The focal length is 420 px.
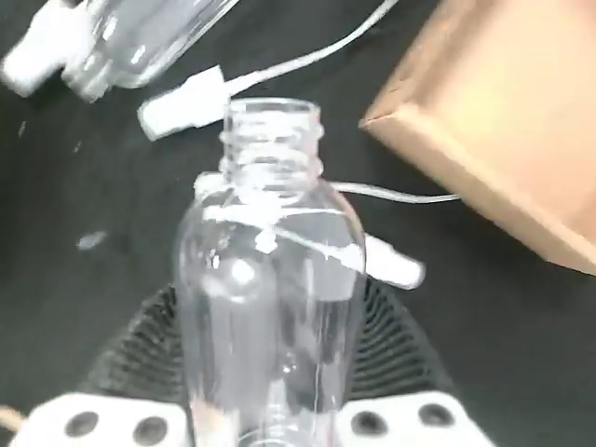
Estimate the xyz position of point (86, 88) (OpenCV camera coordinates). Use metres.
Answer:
(-0.109, -0.067, 0.209)

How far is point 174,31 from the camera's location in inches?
8.25

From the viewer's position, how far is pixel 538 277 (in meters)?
0.265

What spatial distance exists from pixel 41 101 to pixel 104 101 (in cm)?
3.1

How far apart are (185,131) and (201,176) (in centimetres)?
2.5

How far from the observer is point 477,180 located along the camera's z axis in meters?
0.203

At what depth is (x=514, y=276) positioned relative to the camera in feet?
0.861

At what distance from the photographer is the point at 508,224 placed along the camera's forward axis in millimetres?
240

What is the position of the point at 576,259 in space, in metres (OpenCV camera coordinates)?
(0.147, 0.019, 0.230)

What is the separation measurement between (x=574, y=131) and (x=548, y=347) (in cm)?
13.8

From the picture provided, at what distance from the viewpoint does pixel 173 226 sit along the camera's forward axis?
0.753ft

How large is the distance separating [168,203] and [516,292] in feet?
0.710

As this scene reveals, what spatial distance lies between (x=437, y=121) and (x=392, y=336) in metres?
0.160

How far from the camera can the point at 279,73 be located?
8.86 inches

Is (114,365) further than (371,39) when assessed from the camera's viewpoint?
No

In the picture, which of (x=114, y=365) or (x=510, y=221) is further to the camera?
(x=510, y=221)

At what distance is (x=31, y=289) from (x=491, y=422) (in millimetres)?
287

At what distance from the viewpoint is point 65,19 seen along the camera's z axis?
19.7 centimetres

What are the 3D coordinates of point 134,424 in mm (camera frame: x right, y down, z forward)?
(-37, 44, 92)

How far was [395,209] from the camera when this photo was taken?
0.810 ft
